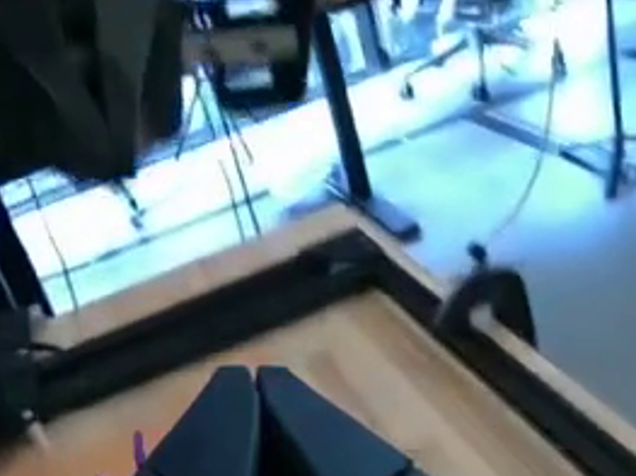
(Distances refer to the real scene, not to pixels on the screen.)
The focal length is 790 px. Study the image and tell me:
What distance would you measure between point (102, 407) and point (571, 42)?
3420mm

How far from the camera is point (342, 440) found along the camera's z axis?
0.082 metres

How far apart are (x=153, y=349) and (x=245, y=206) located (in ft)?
7.797

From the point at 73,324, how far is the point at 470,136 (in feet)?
8.556

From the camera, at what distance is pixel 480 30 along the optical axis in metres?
3.587

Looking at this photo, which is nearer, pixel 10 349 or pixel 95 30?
pixel 95 30

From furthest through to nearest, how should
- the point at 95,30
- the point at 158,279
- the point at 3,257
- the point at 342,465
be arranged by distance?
the point at 3,257, the point at 158,279, the point at 95,30, the point at 342,465

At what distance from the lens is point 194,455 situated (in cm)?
7.5

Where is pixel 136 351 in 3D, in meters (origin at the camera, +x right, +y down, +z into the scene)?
(-0.159, 0.099, 0.668)

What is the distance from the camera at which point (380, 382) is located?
22.69 inches

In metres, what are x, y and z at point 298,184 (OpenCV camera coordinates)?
(-0.086, -0.203, 3.069)

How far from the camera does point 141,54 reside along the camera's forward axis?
253 mm

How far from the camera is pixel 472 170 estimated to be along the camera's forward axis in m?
2.903

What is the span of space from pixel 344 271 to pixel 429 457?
227 mm

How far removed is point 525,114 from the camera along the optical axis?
321.4 centimetres

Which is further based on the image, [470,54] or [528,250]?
[470,54]

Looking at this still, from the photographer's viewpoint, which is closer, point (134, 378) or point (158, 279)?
point (134, 378)

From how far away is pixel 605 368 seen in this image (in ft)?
6.125

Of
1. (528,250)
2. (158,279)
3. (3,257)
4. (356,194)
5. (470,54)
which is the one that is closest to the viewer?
(158,279)

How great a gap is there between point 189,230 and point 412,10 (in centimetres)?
152.5

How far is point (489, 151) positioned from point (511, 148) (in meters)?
0.075

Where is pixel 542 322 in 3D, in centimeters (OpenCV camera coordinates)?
(54.6, 21.3, 206.6)

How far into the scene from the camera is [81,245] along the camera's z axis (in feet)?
9.991
